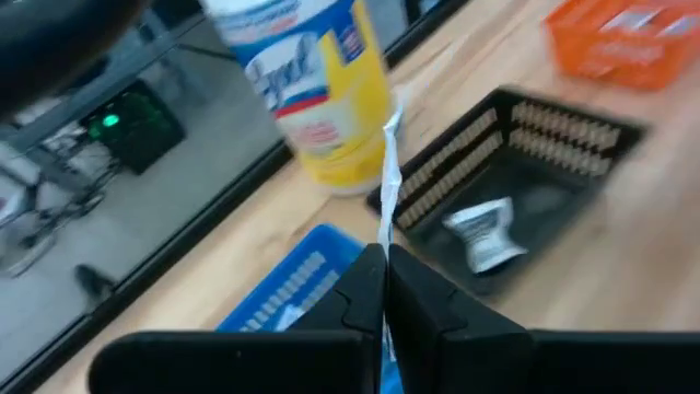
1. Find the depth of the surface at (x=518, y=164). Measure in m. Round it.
Estimated at 0.30 meters.
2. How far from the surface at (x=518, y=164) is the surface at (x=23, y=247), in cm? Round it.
I'd say 311 centimeters.
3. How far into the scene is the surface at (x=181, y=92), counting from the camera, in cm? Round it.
288 centimeters.
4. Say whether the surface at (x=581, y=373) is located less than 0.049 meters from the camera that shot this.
Yes
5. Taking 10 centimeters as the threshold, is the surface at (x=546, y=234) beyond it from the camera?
Yes
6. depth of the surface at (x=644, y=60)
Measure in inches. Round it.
11 inches from the camera.
